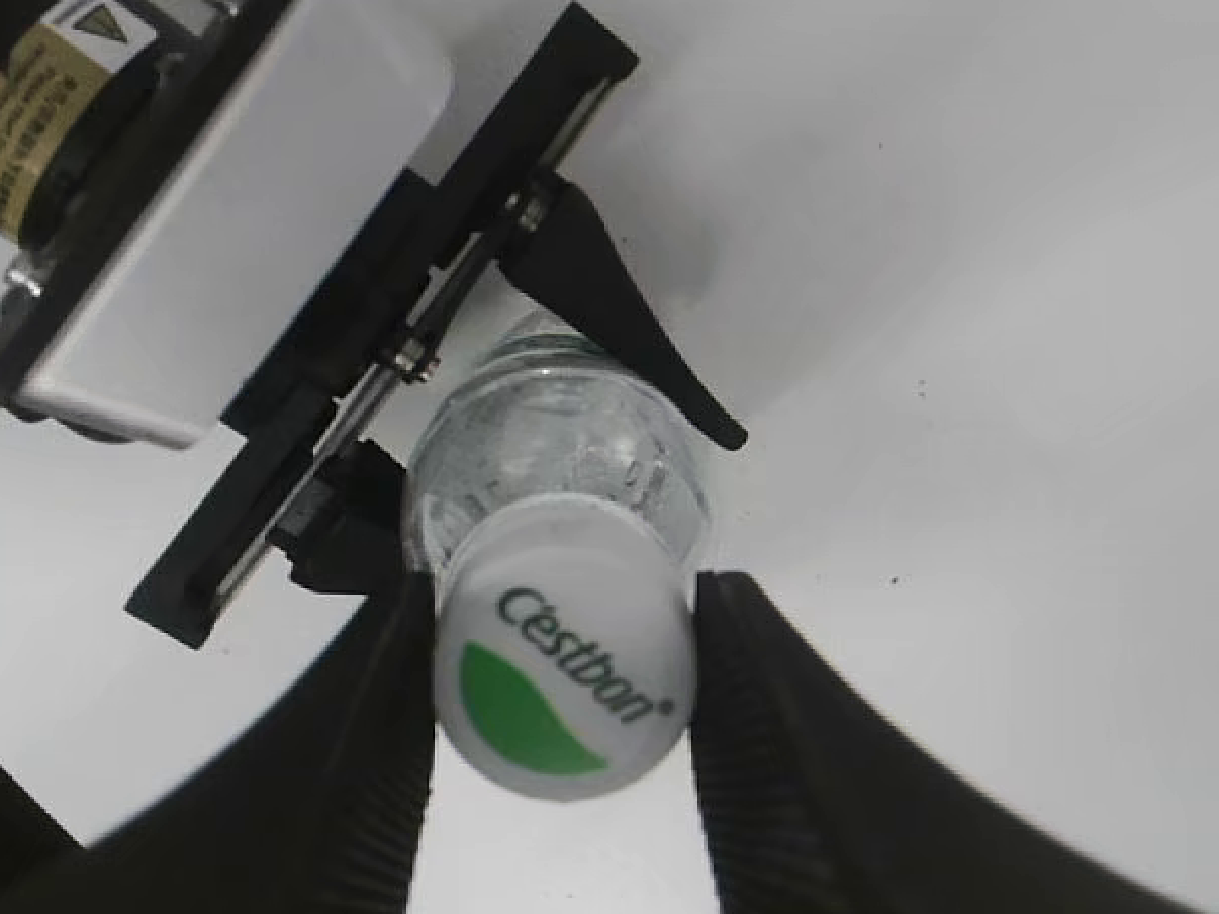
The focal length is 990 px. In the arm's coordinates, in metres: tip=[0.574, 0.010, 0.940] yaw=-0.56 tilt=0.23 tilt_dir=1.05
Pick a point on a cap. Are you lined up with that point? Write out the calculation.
Cap: pixel (567, 674)
Going straight down, the gripper lands at: (567, 648)
Error right in the picture: about 0.000 m
Error up in the picture: about 0.000 m
Picture right, in the arm's axes = (cos(yaw), sin(yaw)) = (cos(-0.56), sin(-0.56)) = (0.847, -0.531)
Picture up, in the arm's axes = (-sin(yaw), cos(yaw)) = (0.531, 0.847)
Move = error right * picture right + error up * picture up = 0.000 * (0.847, -0.531) + 0.000 * (0.531, 0.847) = (0.000, 0.000) m
Target = tip + move = (0.574, 0.010) + (0.000, 0.000) = (0.574, 0.010) m
Distance to move = sqrt(0.000^2 + 0.000^2) = 0.000 m
Lined up (within 0.02 m)? 0.000 < 0.02, so yes
